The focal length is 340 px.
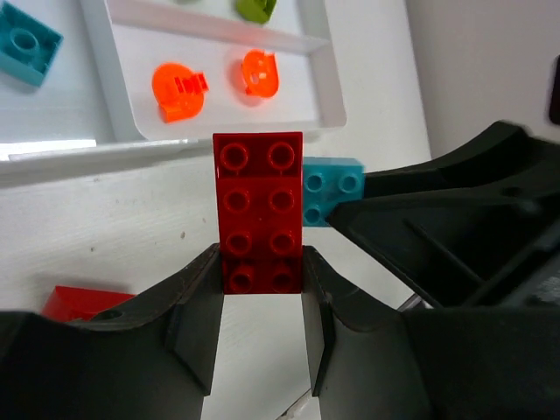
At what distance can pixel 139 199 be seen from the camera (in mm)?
263

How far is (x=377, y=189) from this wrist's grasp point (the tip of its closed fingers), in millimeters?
75

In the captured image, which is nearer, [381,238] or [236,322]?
[381,238]

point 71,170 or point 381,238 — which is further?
point 71,170

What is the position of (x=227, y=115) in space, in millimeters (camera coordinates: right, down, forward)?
(-51, -94, 326)

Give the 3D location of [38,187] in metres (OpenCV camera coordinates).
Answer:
(-0.156, -0.018, 0.217)

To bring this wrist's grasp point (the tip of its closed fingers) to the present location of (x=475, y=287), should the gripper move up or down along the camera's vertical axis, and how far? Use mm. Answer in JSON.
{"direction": "down", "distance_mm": 19}

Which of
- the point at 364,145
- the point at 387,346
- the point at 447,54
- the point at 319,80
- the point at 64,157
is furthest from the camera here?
the point at 447,54

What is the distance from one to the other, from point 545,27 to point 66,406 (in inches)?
30.05

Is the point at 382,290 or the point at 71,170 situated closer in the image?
the point at 71,170

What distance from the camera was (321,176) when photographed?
6.21 inches

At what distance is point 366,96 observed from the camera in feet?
1.704

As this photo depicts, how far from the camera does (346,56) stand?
0.489 m

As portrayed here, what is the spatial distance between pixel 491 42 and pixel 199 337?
2.412ft

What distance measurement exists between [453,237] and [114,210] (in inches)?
8.78

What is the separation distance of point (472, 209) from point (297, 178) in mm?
91

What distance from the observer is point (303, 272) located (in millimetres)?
133

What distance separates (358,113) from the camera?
49.9cm

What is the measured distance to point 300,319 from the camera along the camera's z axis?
380 millimetres

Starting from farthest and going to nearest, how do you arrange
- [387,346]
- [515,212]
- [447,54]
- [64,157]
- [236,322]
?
[447,54] → [236,322] → [64,157] → [515,212] → [387,346]

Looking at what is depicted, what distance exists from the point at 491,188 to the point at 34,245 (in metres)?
0.262

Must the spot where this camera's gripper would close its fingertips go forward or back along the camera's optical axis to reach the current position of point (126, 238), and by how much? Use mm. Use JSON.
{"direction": "forward", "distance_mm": 105}

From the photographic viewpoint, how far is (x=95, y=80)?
24.3cm

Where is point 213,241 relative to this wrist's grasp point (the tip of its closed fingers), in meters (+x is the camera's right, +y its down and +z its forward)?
(-0.056, 0.008, 0.158)

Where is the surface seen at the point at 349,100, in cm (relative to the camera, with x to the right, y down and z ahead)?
(9.6, -16.3, 48.4)

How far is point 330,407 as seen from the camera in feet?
0.254

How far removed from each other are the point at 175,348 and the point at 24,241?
19.5 cm
